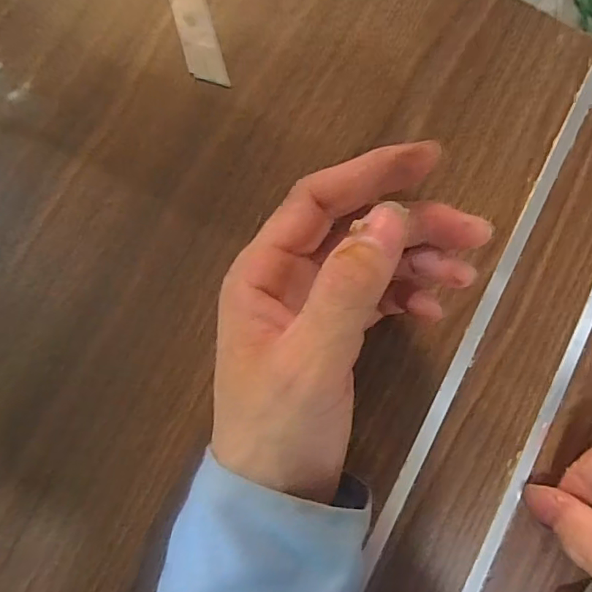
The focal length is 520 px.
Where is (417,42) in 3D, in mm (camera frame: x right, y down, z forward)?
(67, -136, 279)

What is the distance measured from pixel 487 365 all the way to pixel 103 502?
0.618 feet

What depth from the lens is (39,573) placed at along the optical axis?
0.233m

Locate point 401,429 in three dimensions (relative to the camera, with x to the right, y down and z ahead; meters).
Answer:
(0.052, 0.065, 0.246)

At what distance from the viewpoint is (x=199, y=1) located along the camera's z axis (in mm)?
278

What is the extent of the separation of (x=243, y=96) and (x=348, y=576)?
224mm

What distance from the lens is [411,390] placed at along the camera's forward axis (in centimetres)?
24.9

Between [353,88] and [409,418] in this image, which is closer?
[409,418]

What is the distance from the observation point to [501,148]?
0.880 ft

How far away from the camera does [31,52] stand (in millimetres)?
271

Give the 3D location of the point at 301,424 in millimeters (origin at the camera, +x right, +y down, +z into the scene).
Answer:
(2, 40, 161)

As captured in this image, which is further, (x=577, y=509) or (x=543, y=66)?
(x=543, y=66)

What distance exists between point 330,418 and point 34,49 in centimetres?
23.6

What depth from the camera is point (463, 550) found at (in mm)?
235

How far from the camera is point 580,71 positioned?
0.276 m

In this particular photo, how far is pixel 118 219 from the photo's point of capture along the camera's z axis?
0.851ft

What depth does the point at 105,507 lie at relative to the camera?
0.234 meters

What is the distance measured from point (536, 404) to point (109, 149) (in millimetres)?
245

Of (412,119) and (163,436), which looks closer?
(163,436)

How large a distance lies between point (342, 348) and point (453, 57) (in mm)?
199

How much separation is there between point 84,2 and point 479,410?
0.928 feet
